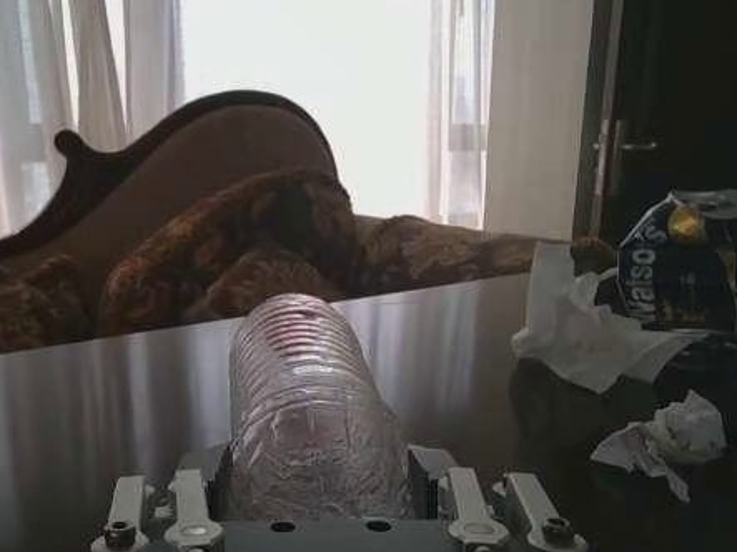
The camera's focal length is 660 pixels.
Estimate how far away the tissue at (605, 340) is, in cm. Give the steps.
True span ≈ 8.7 cm
Edges: (527, 292), (659, 373)
Span in pixels = √((659 - 527)² + (373 - 292)²) = 155 px
Distance = focal length × true span / span in pixels = 660 × 8.7 / 155 = 37.0 cm
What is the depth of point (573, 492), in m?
0.255
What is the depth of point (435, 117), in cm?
289.1
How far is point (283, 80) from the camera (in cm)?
247.8
